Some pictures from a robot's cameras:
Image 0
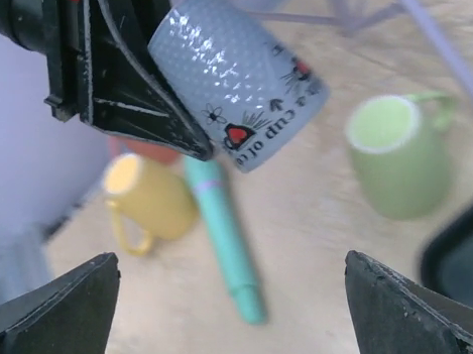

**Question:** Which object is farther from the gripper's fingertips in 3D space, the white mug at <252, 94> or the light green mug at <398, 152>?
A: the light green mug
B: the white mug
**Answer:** A: the light green mug

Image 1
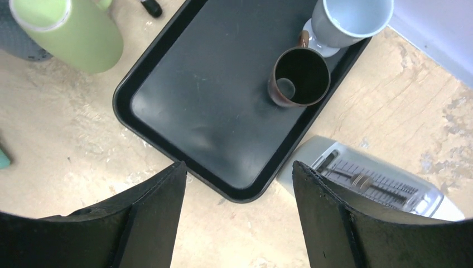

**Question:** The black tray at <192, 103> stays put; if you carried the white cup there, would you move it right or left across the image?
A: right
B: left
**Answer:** B: left

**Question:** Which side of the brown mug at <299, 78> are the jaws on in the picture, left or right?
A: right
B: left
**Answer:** B: left

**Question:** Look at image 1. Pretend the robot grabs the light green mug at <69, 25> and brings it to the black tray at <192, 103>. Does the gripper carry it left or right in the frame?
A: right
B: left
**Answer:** A: right

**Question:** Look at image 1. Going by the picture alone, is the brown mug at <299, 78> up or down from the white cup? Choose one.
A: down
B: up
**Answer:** A: down

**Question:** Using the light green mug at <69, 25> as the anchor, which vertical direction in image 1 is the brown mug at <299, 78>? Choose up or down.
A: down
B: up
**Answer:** A: down

